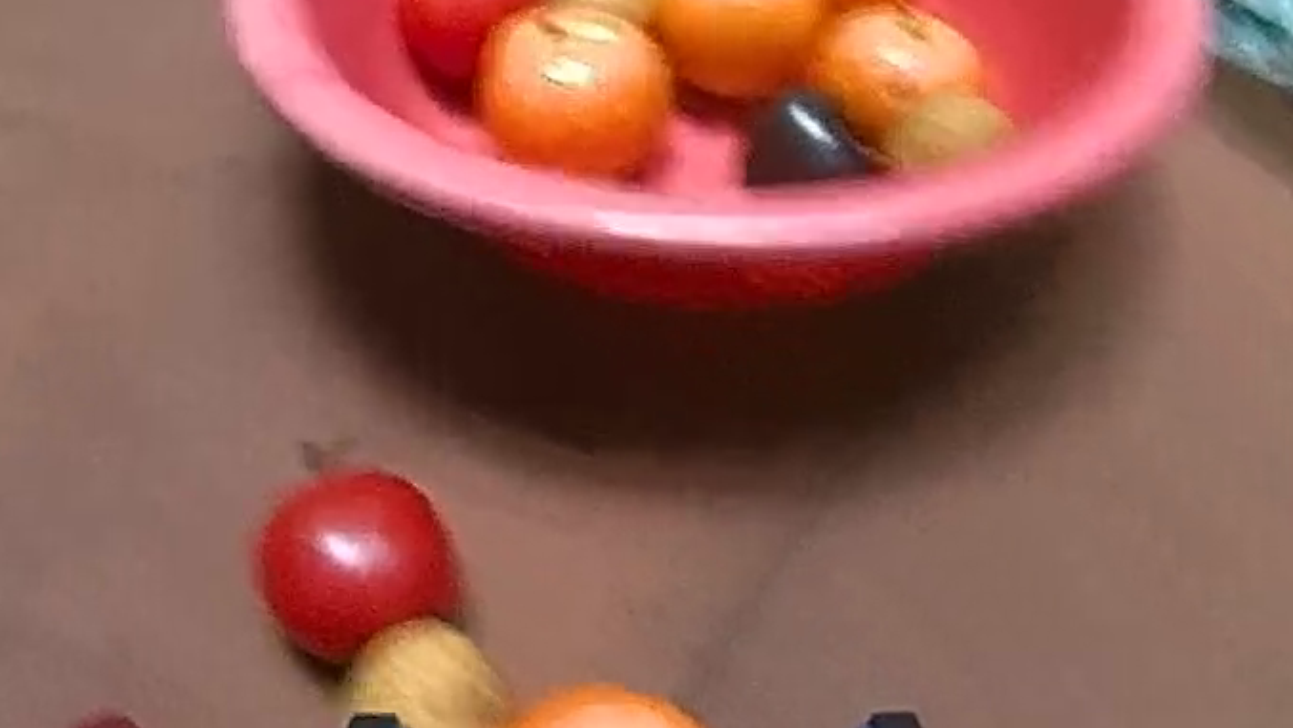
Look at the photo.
(1) Hey, quick question: would the red tomato at (354, 551) be too wide for the gripper if the fingers open to 5.9 cm?
Solution: No
(2) left or right: which way must the red tomato at (354, 551) shift to be centred horizontally in the frame?
Solution: right
